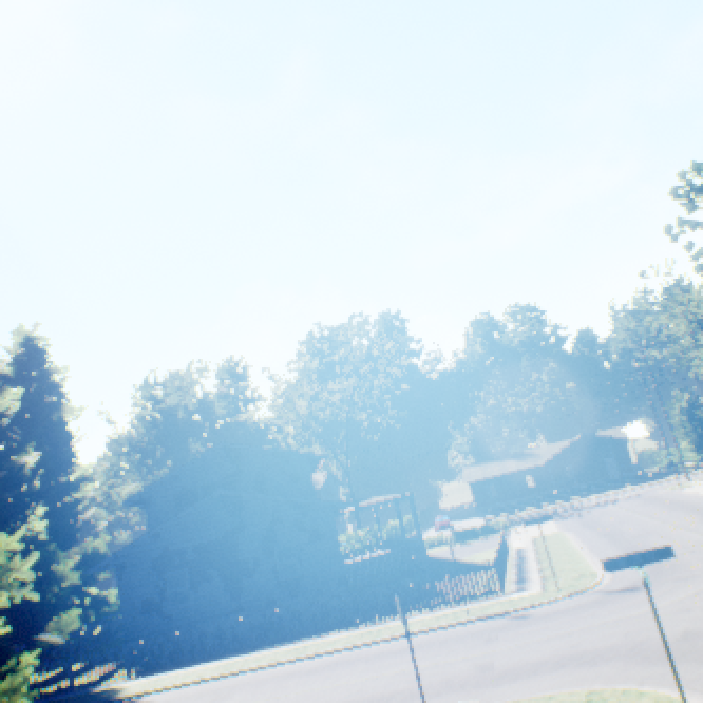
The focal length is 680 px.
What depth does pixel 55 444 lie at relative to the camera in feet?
186

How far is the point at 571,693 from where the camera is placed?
40.6 ft

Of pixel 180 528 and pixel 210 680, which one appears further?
pixel 180 528

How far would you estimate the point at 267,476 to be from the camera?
43428 millimetres

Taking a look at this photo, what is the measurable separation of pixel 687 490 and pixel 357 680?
38.5 m

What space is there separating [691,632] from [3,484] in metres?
27.1

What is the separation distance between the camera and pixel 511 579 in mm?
27488

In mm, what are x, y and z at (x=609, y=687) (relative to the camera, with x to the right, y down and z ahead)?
(4595, 5917, 12177)

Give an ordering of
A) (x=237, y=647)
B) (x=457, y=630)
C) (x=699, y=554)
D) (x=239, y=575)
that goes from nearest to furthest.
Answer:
(x=457, y=630)
(x=699, y=554)
(x=237, y=647)
(x=239, y=575)

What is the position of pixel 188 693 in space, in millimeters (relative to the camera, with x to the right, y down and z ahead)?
(-5014, 10619, 21990)

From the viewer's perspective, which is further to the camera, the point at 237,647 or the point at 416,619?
the point at 237,647

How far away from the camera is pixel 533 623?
1913 centimetres

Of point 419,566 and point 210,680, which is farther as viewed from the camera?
point 419,566

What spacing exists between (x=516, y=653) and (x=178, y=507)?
29.8m

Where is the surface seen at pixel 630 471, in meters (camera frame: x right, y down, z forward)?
(32.71, 13.90, 78.65)

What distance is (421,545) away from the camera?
3840 centimetres

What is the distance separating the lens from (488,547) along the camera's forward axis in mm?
43828

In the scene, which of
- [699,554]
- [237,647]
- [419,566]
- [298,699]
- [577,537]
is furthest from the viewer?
[419,566]

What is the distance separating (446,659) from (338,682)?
290 cm

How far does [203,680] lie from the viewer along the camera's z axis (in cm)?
2331

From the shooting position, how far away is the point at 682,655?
13.1 meters

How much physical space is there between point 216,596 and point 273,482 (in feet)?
38.6

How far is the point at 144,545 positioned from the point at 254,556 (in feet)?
16.6
